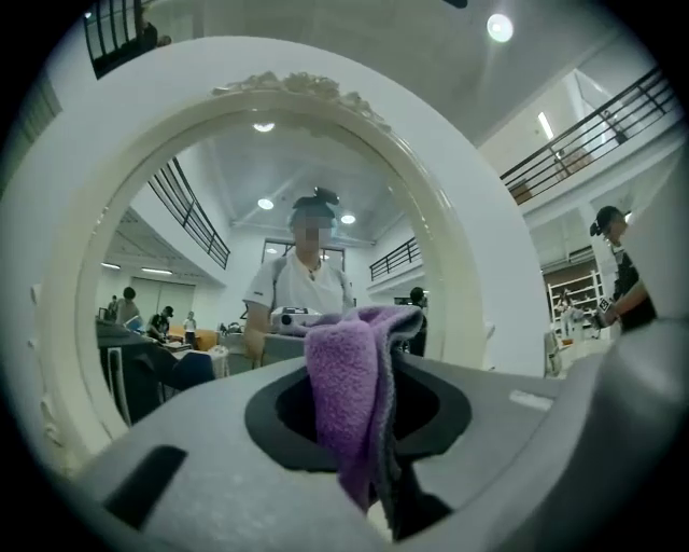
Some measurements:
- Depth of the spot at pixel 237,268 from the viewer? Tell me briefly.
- From where the picture was taken, the spot at pixel 237,268 is about 207.0 inches away.
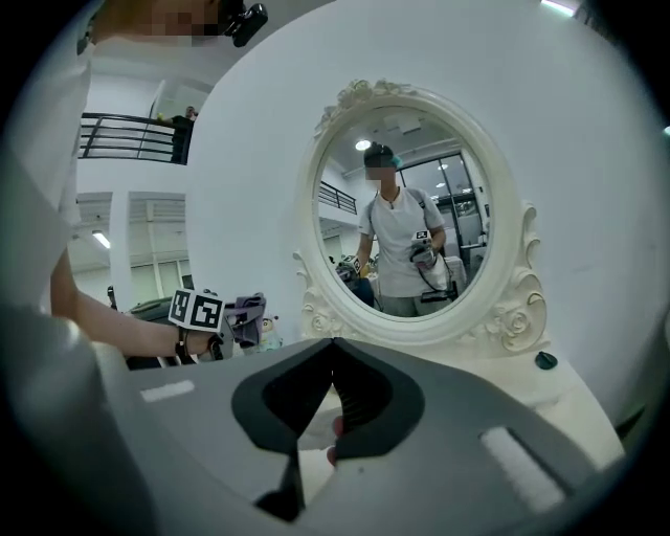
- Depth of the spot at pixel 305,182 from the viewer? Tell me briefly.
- From where the picture was taken, the spot at pixel 305,182 is about 17.0 inches away.
